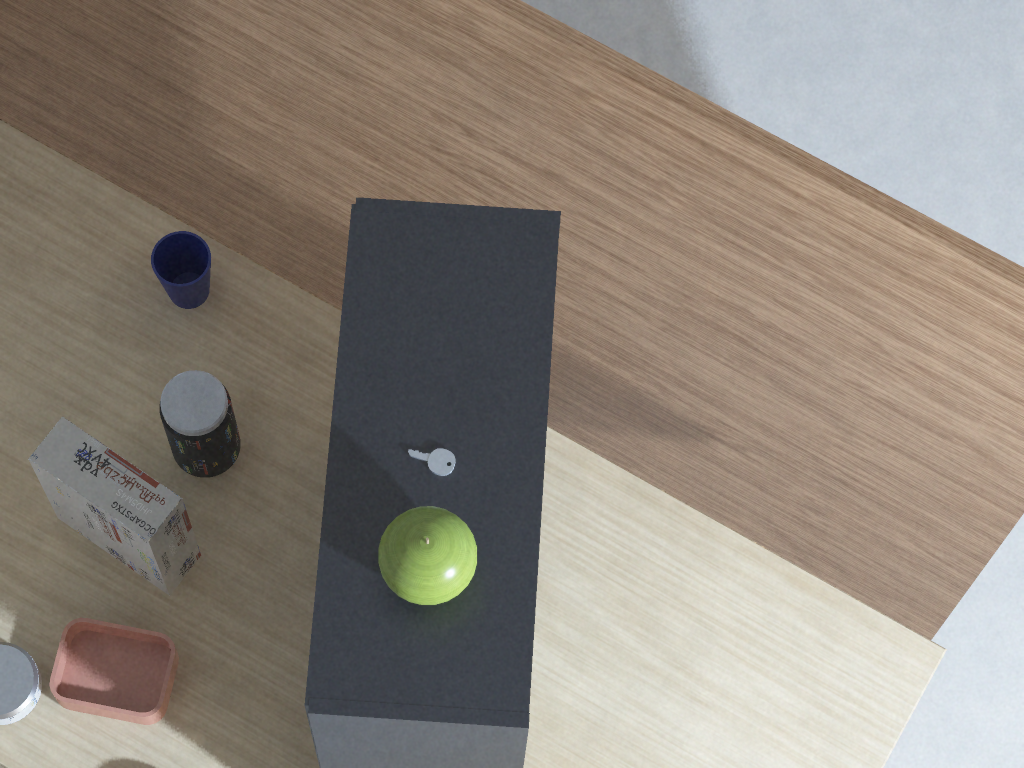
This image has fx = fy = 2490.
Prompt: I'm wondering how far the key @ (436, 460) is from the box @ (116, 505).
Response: Somewhere around 0.55 m.

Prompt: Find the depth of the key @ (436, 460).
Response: The key @ (436, 460) sits about 2.12 m away.

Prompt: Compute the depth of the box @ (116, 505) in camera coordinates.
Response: Maybe 2.55 m.

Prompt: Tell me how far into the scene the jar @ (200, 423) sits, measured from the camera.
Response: Close to 2.64 m.

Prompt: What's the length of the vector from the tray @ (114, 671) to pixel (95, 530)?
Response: 0.16 m

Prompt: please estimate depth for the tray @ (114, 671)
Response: It's 2.70 m away.

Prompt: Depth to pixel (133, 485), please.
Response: Maybe 2.56 m.

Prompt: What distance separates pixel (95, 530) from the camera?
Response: The camera is 2.68 m from pixel (95, 530).

